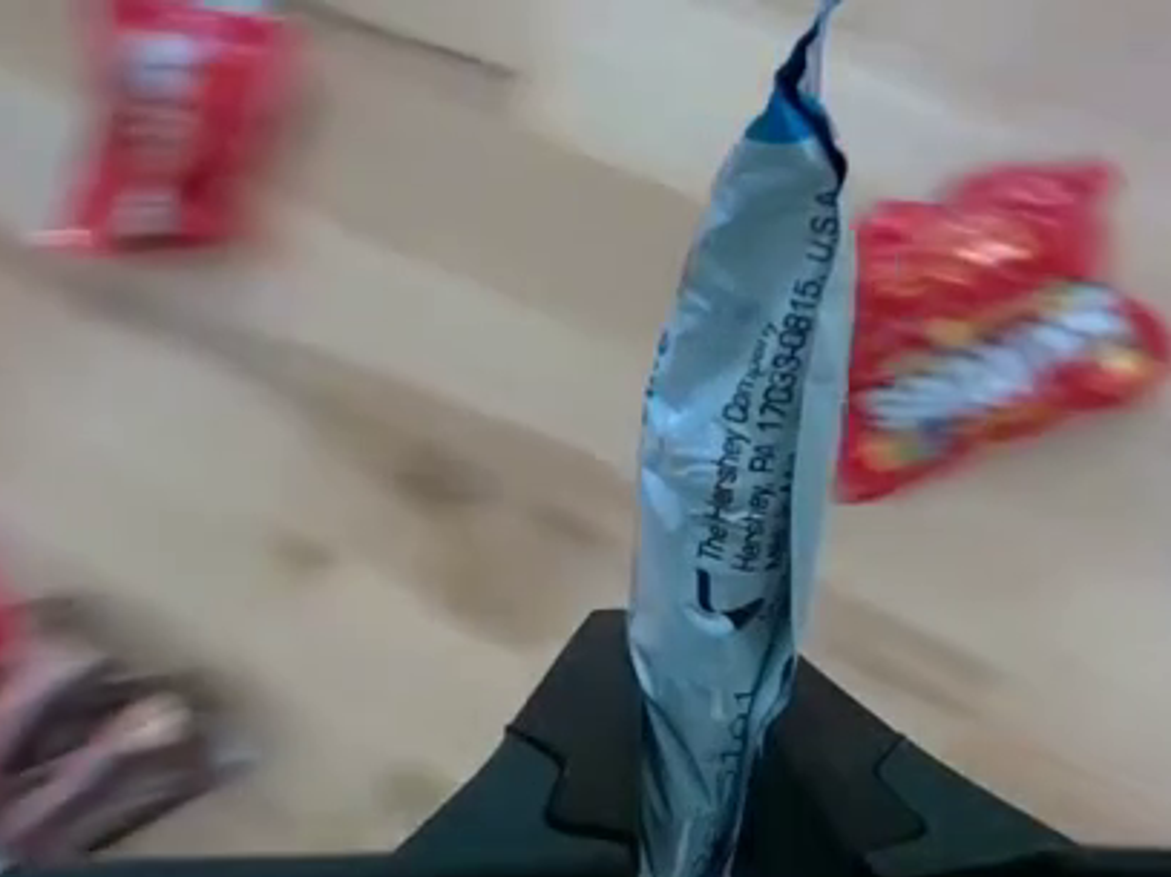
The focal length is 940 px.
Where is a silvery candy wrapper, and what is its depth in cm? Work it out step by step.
Location: (743, 398)
Opposite edges: (638, 448), (829, 477)
Size in the image = √((829 - 638)² + (477 - 448)²) = 193 px
Real size ≈ 1.7 cm
Distance = focal length · real size / size in the image = 940 · 1.7 / 193 = 8.3 cm
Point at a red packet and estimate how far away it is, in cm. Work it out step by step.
Location: (1005, 343)
Opposite edges: (927, 201), (1014, 438)
Size in the image = √((1014 - 927)² + (438 - 201)²) = 252 px
Real size ≈ 5.9 cm
Distance = focal length · real size / size in the image = 940 · 5.9 / 252 = 22.0 cm
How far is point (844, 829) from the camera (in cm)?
6.2
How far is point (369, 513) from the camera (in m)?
0.272
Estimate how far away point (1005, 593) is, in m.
0.227
